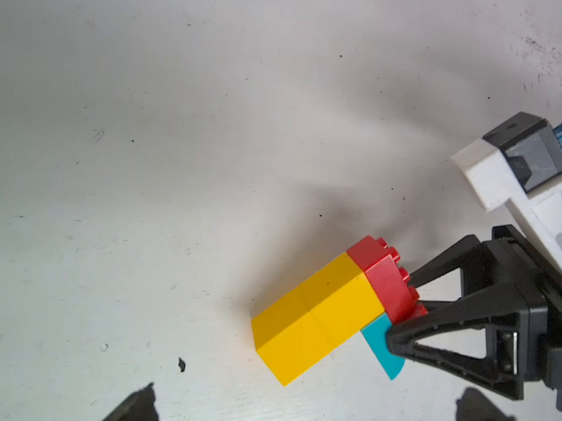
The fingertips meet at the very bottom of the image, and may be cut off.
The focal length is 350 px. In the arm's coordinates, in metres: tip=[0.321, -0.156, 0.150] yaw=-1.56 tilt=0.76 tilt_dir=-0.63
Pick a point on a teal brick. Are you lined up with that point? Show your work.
Teal brick: pixel (376, 339)
Going straight down, the gripper lands at: (194, 320)
Offset right in the image ≈ 0.111 m
Offset up in the image ≈ -0.015 m
Image right, in the arm's axes = (cos(yaw), sin(yaw)) = (cos(-1.56), sin(-1.56)) = (0.011, -1.000)
Image up, in the arm's axes = (-sin(yaw), cos(yaw)) = (1.000, 0.011)
Move = offset right · image right + offset up · image up = 0.111 · (0.011, -1.000) + (-0.015) · (1.000, 0.011) = (-0.014, -0.111) m
New position = tip + move = (0.321, -0.156) + (-0.014, -0.111) = (0.307, -0.267) m
Length of the move = √((-0.014)² + (-0.111)²) = 0.112 m
Lined up (within 0.02 m)? 0.112 ≥ 0.02, so no
